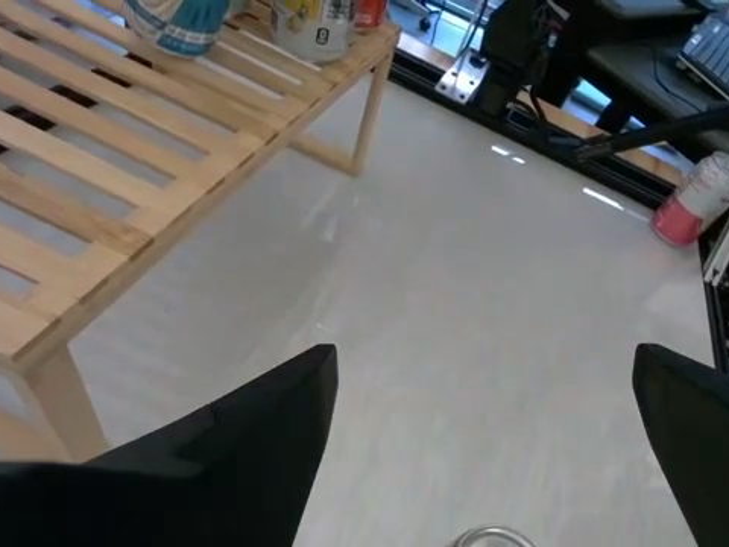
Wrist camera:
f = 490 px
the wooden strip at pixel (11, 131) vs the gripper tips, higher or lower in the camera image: higher
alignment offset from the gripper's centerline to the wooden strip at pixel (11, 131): left by 206 mm, up by 43 mm
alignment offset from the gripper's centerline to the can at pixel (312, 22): left by 94 mm, up by 105 mm
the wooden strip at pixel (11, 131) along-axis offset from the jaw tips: 136 mm
